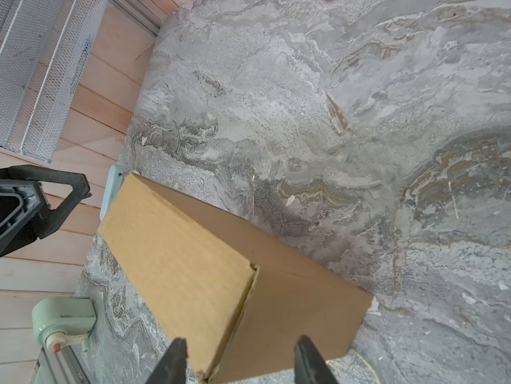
how much the gripper must go left-right, up-down and front-back for touching the box @ <232, 291>?
left 0.5 cm, up 0.0 cm and forward 2.7 cm

